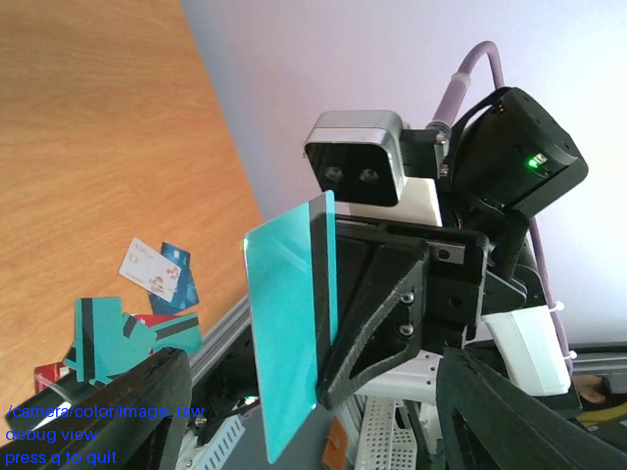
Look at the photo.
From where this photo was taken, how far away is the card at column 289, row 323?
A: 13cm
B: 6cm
A
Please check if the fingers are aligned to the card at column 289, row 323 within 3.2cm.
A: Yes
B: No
A
